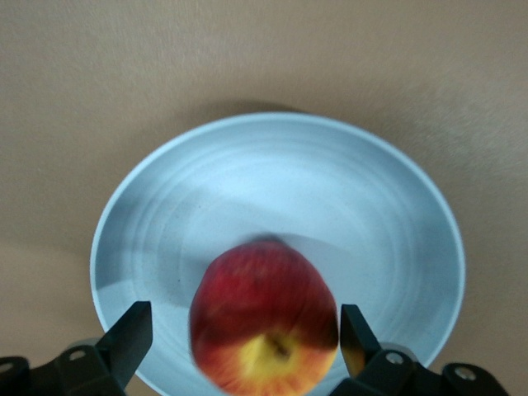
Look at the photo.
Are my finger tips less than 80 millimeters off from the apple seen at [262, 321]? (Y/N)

Y.

